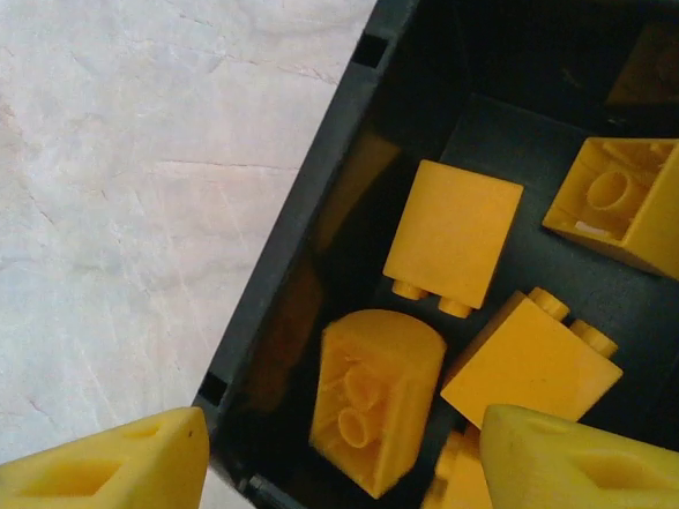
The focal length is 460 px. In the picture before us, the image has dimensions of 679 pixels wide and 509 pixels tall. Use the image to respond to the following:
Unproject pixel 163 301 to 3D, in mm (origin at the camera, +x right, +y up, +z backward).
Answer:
(-85, -23, -217)

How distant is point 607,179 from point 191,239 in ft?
0.556

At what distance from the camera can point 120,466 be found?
0.219 feet

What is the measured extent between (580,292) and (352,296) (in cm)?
7.6

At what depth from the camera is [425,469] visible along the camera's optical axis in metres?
0.167

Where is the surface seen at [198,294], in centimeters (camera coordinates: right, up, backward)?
(-6.6, -1.9, -21.0)

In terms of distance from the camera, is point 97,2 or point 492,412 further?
point 97,2

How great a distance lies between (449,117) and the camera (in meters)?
0.161

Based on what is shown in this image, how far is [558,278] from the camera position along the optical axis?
155mm

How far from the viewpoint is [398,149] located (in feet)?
0.433

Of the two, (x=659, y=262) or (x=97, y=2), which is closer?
(x=659, y=262)

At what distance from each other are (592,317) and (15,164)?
303 millimetres

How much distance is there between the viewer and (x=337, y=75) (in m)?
0.191

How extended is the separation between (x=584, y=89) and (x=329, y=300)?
0.312ft

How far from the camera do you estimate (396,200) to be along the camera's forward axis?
150 millimetres

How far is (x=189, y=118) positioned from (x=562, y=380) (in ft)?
0.626

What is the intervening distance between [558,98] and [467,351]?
85 mm

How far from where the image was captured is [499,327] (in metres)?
0.130

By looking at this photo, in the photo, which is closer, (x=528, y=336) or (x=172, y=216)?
(x=528, y=336)

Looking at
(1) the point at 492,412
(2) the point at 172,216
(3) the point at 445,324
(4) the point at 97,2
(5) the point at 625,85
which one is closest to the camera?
(1) the point at 492,412

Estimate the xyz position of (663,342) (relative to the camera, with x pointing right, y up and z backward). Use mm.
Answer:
(102, -28, -142)

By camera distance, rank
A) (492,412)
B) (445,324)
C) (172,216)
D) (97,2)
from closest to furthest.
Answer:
(492,412), (445,324), (172,216), (97,2)

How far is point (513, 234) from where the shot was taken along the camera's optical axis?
0.528 feet
